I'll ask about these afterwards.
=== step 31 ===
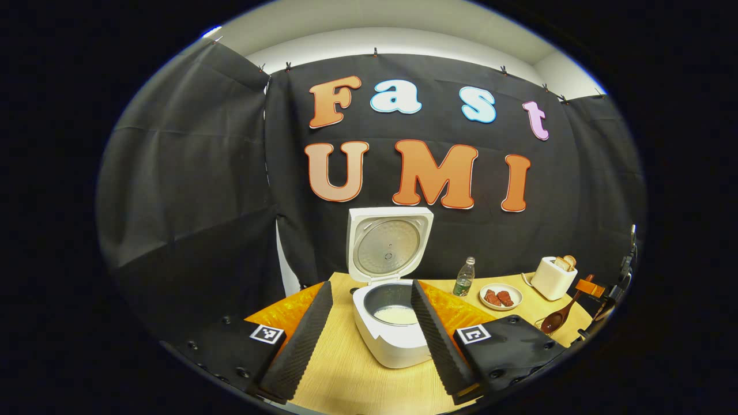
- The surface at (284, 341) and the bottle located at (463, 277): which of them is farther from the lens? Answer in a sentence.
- Ranking the surface at (284, 341) and the bottle located at (463, 277) by depth, the farther comes out as the bottle located at (463, 277).
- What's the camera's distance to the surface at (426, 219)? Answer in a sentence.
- The camera is separated from the surface at (426, 219) by 49.2 cm.
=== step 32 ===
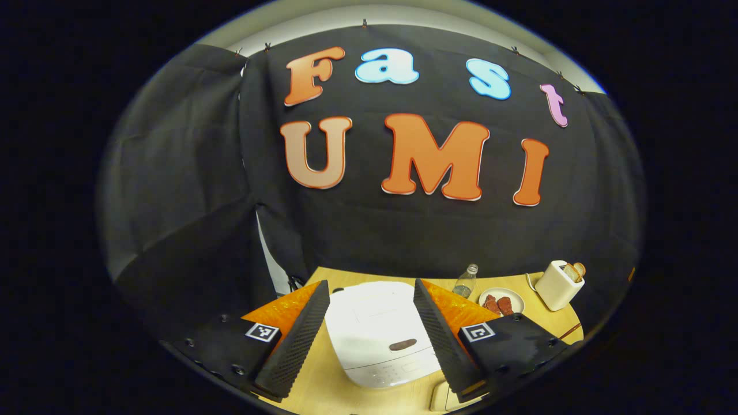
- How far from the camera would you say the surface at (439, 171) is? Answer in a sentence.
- Judging by eye, the surface at (439, 171) is 58.2 cm from the camera.
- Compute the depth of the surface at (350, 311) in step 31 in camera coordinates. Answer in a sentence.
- The camera is separated from the surface at (350, 311) in step 31 by 57.5 cm.
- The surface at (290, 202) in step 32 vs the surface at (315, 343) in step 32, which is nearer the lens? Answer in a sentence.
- Of the surface at (290, 202) in step 32 and the surface at (315, 343) in step 32, the lower depth value goes to the surface at (315, 343) in step 32.
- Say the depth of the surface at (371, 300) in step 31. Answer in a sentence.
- The surface at (371, 300) in step 31 is at a depth of 46.4 cm.
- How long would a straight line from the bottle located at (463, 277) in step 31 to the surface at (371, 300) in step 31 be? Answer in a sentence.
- Measured point to point, the bottle located at (463, 277) in step 31 and the surface at (371, 300) in step 31 are 33.7 cm apart.
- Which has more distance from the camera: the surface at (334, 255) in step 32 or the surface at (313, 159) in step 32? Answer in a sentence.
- Of the two, the surface at (313, 159) in step 32 and the surface at (334, 255) in step 32, the farther is the surface at (334, 255) in step 32.
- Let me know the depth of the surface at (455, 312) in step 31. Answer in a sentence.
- In camera coordinates, the surface at (455, 312) in step 31 has a depth of 8.9 cm.
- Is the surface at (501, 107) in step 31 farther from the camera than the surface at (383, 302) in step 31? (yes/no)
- Yes
